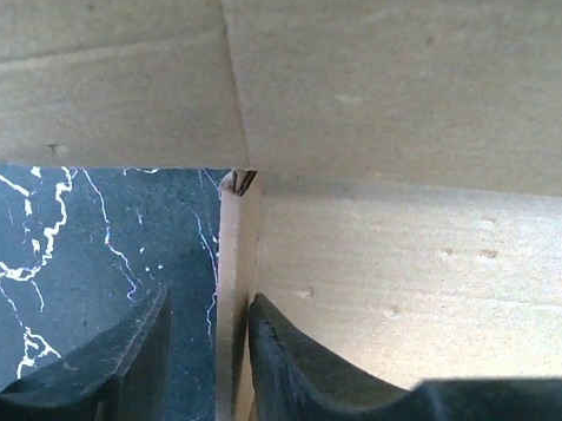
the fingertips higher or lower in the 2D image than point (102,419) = Higher
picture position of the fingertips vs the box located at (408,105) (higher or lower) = Lower
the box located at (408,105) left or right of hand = Right
